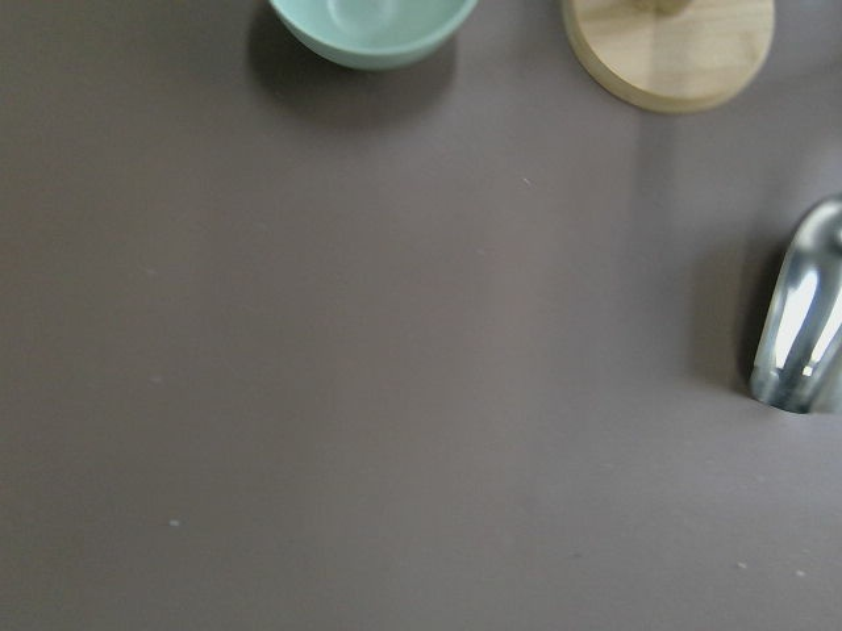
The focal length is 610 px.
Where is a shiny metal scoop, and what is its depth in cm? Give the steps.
Position in the image: (796, 375)
Edges: (795, 234), (795, 412)
Apparent size = 412 - 234 = 178 px
Real size ≈ 11.2 cm
Distance from the camera = focal length * real size / apparent size = 610 * 11.2 / 178 = 38.4 cm
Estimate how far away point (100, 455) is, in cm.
35.0
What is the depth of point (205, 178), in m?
0.378
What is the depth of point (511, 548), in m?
0.367
